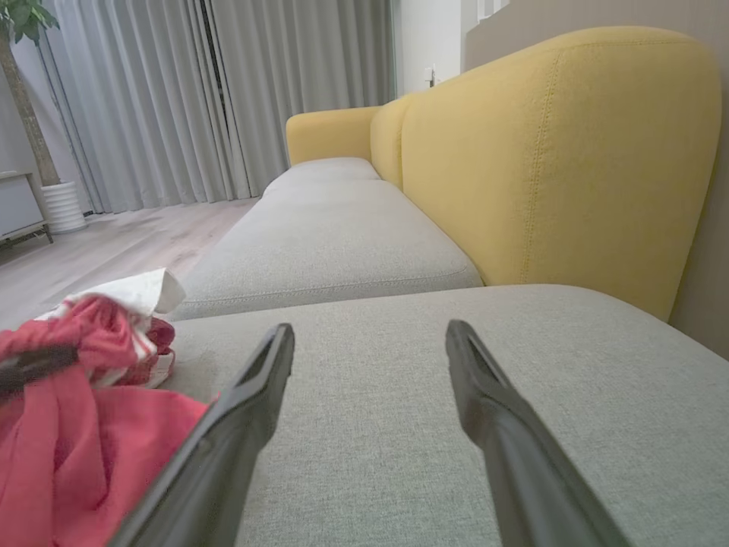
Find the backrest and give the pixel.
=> (560, 151)
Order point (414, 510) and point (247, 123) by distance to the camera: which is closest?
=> point (414, 510)
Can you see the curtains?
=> yes
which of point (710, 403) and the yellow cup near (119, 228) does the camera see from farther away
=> not in frame
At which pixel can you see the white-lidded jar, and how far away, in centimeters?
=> not in this picture
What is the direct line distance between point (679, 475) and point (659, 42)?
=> 56.9 cm
